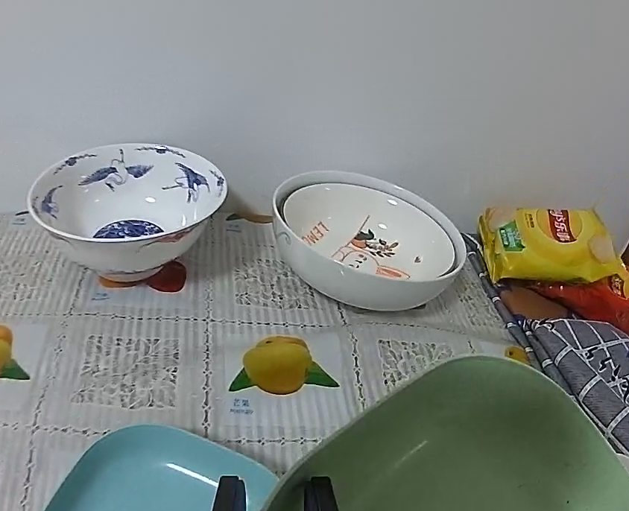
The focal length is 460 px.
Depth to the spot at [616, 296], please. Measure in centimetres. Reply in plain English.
The spot at [616, 296] lies at roughly 50.5 cm from the camera.
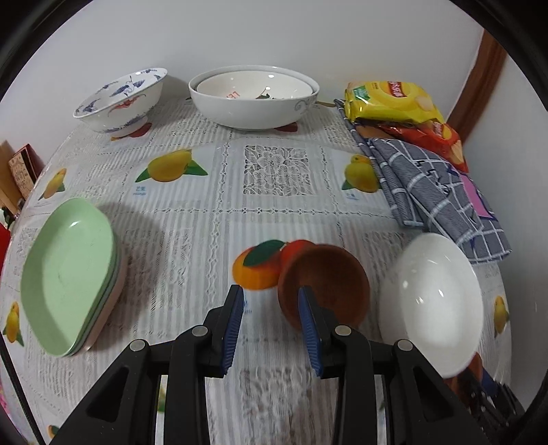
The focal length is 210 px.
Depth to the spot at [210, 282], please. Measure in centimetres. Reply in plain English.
The spot at [210, 282] lies at roughly 17.0 cm from the camera.
